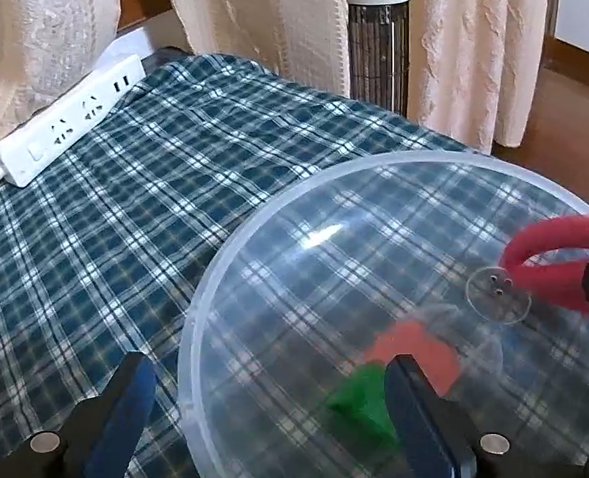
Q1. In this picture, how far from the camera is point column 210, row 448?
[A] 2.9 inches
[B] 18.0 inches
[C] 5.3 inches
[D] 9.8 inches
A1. [C]

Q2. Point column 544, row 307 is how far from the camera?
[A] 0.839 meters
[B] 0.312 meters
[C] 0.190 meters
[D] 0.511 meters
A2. [C]

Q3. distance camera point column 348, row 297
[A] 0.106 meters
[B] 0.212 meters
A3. [B]

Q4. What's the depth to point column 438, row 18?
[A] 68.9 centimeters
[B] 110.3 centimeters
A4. [A]

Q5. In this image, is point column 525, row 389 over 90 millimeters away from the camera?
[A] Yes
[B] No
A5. [A]

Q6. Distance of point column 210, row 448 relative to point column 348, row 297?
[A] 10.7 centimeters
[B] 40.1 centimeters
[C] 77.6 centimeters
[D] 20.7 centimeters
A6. [A]

